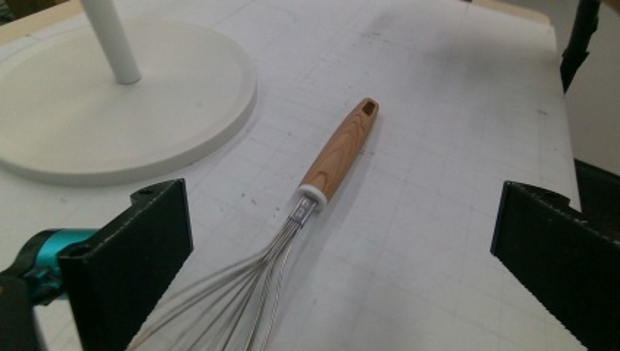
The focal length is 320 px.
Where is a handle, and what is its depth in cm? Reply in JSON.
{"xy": [339, 151], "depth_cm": 21.5}
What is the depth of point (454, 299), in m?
0.177
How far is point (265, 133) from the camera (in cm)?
24.8
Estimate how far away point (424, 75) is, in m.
0.328
